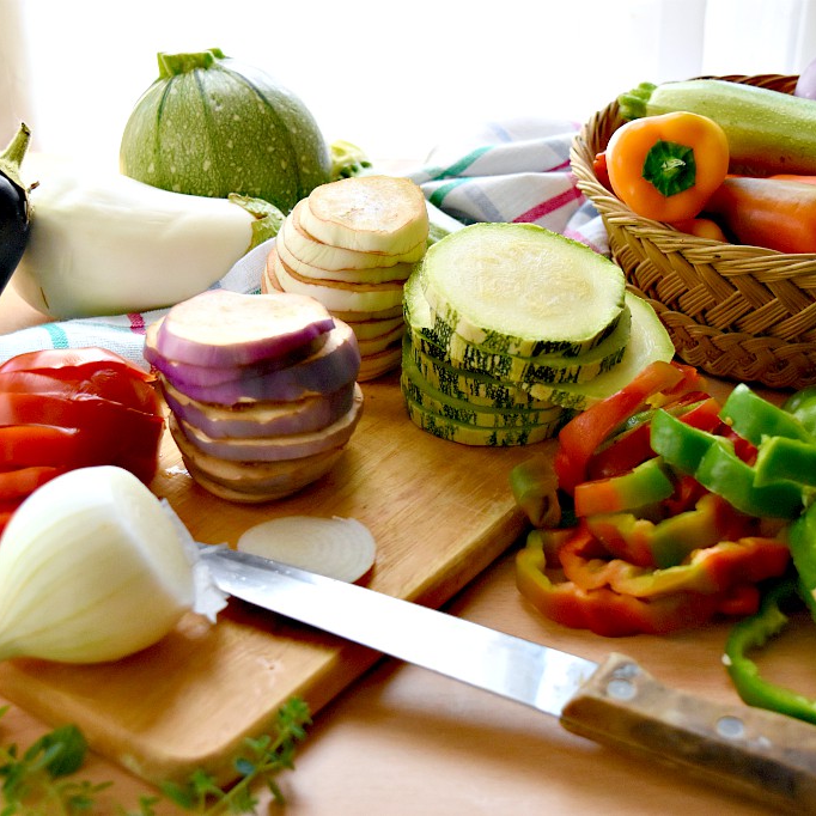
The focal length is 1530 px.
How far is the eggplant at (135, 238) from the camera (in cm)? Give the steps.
Edge pixels: (30, 204), (258, 243)
Physical size ≈ 11.7 cm
Size in the image = √((258 - 30)² + (243 - 204)²) = 231 px
Depth = focal length × physical size / size in the image = 1530 × 11.7 / 231 = 77.5 cm
